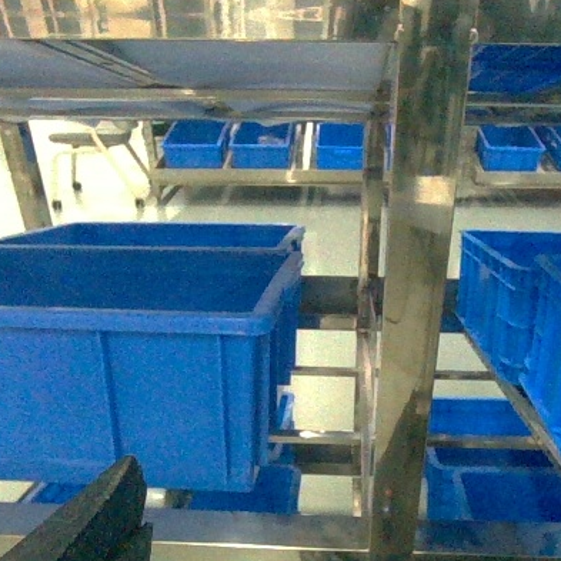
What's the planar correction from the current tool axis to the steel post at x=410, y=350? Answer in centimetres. 4.0 right, 12.6 down
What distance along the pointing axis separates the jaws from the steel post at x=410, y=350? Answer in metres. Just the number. 0.253
